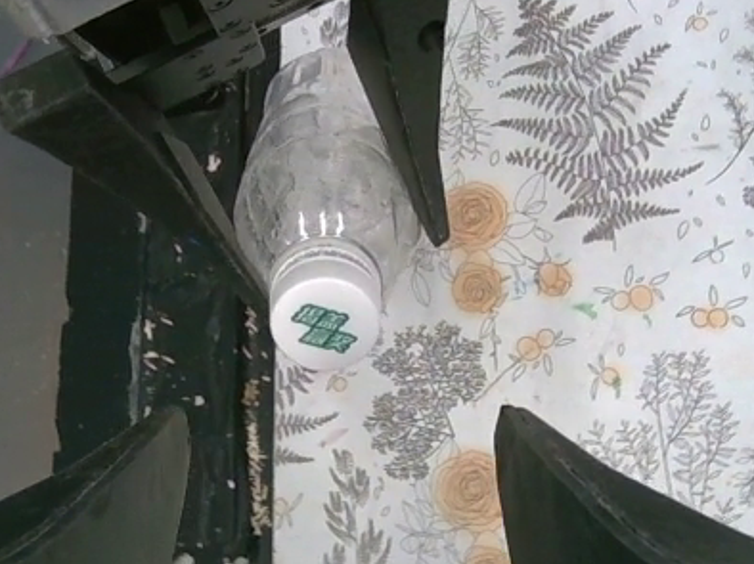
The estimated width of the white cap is 0.028 meters.
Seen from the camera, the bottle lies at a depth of 0.220 meters.
